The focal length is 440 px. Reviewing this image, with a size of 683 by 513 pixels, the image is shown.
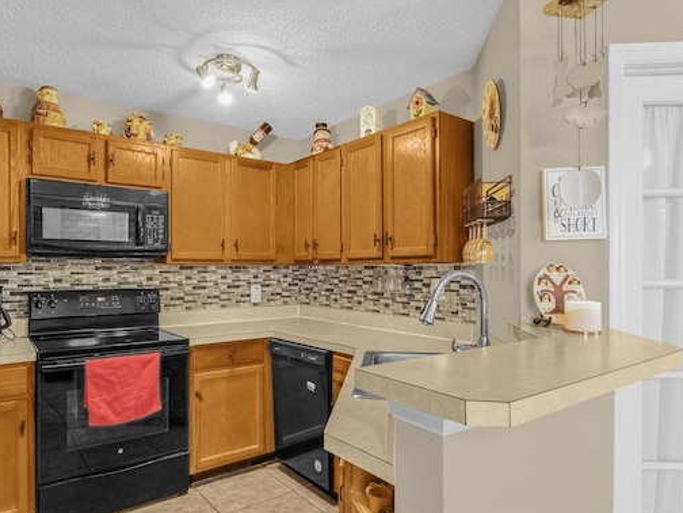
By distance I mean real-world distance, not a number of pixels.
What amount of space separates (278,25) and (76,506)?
2.61 metres

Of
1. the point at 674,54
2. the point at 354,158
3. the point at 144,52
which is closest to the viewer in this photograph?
the point at 674,54

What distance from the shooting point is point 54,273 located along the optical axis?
267 cm

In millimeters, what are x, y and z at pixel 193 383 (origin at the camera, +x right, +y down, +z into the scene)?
(-923, 787, 2649)

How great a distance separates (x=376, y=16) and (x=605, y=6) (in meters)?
0.90

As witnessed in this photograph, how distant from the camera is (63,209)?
2455 millimetres

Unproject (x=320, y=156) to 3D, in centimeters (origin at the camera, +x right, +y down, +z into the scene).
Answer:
(-16, -72, 319)

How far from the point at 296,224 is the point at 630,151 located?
2256mm

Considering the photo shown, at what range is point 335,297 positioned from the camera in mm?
3503

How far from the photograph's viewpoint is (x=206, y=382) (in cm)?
271

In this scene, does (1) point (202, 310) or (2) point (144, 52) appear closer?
(2) point (144, 52)

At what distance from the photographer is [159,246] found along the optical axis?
2.79 metres

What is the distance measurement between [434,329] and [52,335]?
231 centimetres

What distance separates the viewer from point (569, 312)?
4.27ft

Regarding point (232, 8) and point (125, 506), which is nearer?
point (232, 8)

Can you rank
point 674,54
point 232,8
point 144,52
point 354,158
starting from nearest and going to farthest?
point 674,54 < point 232,8 < point 144,52 < point 354,158

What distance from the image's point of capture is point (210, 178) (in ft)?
10.1

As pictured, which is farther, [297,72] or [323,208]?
[323,208]

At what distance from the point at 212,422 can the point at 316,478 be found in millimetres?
739

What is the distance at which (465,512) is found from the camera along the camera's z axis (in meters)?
0.79

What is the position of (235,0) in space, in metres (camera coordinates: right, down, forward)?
(-0.45, -1.08, 1.86)

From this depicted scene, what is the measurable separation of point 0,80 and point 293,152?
2.10 meters

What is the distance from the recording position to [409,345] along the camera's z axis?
8.45 feet
